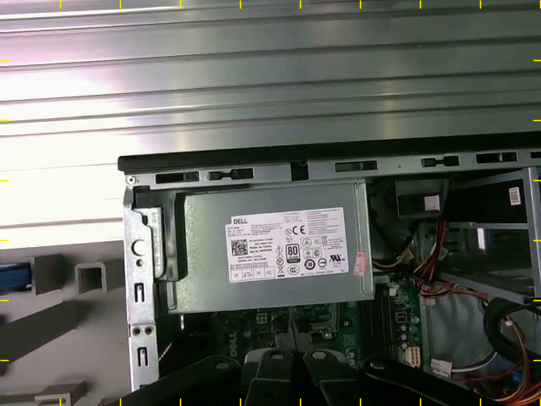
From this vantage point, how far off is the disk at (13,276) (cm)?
31 cm
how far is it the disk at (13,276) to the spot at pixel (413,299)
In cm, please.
40 cm
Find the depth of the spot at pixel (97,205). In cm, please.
37 cm
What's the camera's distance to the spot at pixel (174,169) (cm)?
21 cm
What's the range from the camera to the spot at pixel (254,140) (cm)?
38 cm
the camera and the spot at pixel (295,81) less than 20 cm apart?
no
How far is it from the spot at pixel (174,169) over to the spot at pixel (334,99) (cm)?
24 cm
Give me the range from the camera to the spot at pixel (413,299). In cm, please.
36 cm
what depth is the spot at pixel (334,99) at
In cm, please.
38 cm
